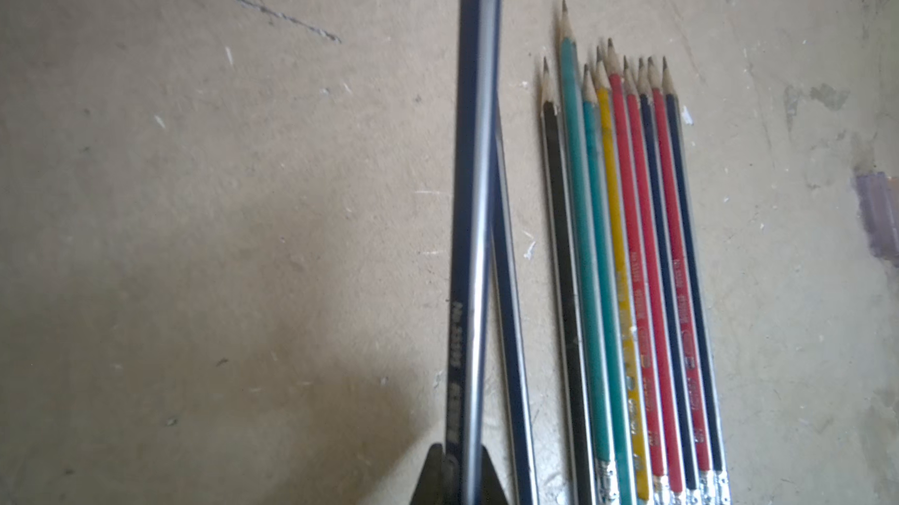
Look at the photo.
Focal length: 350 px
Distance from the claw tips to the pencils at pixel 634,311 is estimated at 90 millimeters.
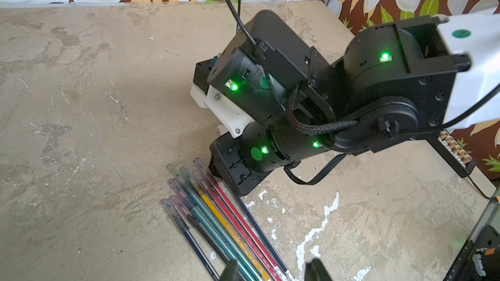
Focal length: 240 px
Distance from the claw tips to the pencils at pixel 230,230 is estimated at 241 millimeters.
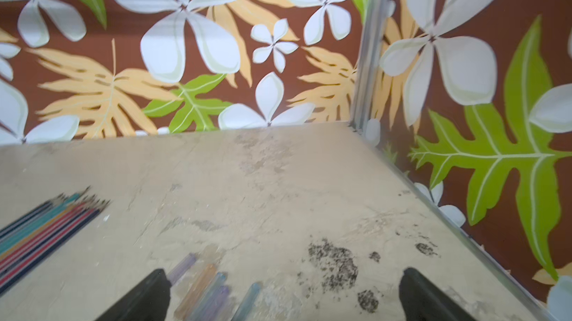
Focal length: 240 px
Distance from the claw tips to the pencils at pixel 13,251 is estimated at 324 millimeters.
